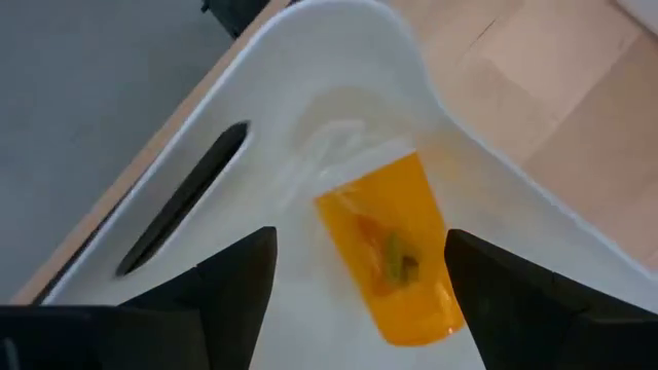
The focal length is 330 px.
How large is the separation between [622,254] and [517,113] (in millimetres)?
75

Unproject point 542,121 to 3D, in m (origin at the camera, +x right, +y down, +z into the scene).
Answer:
(0.092, -0.029, 0.145)

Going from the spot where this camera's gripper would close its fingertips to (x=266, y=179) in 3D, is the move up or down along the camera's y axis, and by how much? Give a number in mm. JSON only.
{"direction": "up", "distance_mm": 23}

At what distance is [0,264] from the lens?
20.8 centimetres

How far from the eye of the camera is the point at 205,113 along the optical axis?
0.073 meters

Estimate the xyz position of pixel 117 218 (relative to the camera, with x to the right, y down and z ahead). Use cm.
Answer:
(-4.6, 0.7, 7.1)

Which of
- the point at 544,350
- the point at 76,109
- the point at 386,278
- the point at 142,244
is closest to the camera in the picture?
the point at 544,350

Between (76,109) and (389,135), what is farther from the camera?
(76,109)

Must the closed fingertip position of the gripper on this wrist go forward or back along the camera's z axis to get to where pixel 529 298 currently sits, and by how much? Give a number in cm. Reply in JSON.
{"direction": "back", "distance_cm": 4.4}

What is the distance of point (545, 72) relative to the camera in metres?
0.144

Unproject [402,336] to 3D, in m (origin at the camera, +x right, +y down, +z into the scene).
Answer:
(0.027, 0.058, 0.128)

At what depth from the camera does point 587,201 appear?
0.144 m

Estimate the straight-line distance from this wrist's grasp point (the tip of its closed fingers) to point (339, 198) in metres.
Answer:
0.024

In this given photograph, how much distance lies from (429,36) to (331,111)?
5.9 centimetres

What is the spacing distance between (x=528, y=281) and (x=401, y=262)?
6.1cm

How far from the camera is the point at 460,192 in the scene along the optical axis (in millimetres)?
145

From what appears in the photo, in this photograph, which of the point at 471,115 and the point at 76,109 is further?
the point at 76,109

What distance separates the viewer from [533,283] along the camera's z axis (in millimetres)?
67

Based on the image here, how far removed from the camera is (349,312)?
148mm

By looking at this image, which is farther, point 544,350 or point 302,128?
point 302,128

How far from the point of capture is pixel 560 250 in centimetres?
14.3

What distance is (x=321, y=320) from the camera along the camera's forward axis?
5.86 inches

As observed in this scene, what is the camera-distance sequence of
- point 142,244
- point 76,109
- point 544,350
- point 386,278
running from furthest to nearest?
point 76,109
point 386,278
point 142,244
point 544,350

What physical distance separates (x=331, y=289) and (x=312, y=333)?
0.022m

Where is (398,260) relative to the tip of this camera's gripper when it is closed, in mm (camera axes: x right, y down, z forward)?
(15, 9, 18)

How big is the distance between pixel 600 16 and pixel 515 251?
0.108 meters

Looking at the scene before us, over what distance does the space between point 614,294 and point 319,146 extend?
0.142m
